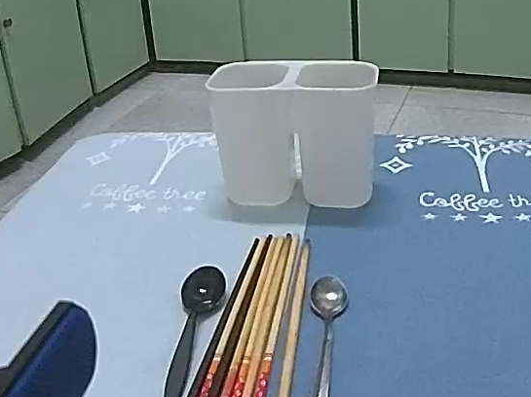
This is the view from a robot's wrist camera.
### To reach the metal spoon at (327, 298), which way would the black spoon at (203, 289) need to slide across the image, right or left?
right

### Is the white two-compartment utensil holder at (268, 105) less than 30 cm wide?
yes

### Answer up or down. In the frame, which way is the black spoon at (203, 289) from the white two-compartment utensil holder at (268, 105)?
down

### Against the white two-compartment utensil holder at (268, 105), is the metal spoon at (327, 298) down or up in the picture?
down

